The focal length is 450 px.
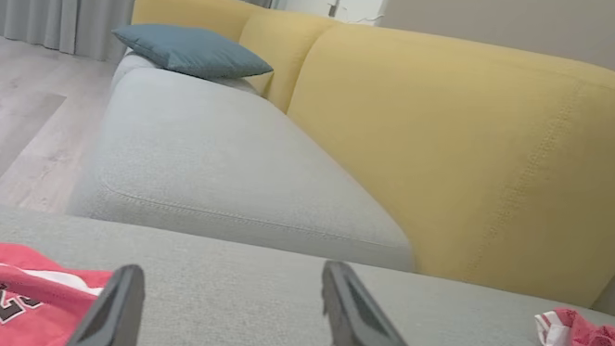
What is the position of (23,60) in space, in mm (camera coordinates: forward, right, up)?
(2625, -1720, 702)

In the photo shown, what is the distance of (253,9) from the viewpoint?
2.83 metres

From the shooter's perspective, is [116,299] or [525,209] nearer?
[116,299]

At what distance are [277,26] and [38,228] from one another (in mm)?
1883

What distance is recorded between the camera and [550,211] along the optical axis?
0.74 meters

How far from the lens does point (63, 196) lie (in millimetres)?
1195

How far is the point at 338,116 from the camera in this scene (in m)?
1.31

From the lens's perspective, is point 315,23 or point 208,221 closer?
point 208,221

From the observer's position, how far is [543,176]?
2.365 feet

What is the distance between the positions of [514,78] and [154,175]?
0.59 m

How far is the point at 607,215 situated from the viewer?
767 mm

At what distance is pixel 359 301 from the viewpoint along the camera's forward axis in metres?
0.09

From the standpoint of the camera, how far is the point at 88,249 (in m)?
0.36

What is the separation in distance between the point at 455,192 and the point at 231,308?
559 millimetres

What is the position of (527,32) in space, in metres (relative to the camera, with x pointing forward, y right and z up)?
(1.239, 0.522, 0.334)

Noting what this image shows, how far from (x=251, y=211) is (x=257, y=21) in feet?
6.67

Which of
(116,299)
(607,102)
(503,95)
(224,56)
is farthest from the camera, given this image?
(224,56)

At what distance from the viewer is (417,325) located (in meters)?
0.42

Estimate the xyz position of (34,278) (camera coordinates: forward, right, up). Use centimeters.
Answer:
(24.8, -16.5, -6.3)

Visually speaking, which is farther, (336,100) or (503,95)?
(336,100)

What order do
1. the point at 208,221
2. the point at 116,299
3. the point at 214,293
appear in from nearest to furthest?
the point at 116,299, the point at 214,293, the point at 208,221

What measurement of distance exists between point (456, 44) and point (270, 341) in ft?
2.86

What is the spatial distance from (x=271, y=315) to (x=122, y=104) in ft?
2.68
